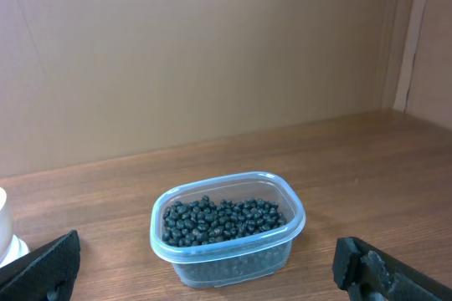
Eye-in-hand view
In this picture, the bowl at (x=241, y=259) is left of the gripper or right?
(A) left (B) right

B

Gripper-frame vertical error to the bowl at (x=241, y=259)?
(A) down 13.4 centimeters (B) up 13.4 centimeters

A

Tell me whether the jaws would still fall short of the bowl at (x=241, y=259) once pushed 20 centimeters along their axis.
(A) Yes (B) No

B

